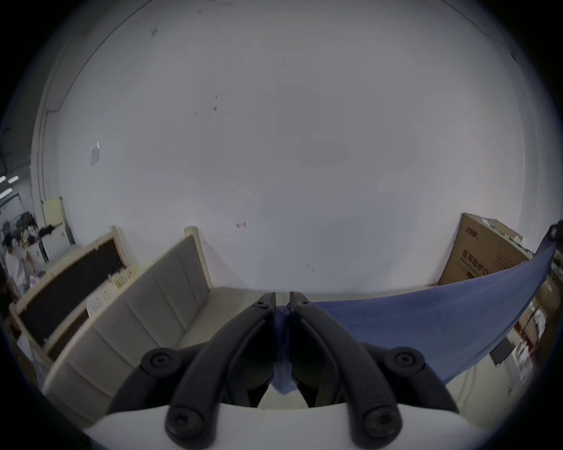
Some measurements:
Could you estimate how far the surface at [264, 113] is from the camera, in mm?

578 millimeters.

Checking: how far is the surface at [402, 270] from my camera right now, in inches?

30 inches.

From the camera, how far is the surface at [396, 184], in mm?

611 millimeters.

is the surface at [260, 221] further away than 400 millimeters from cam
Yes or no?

Yes.

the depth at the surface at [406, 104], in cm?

46 centimeters.

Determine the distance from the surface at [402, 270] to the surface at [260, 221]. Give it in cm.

82 centimeters.

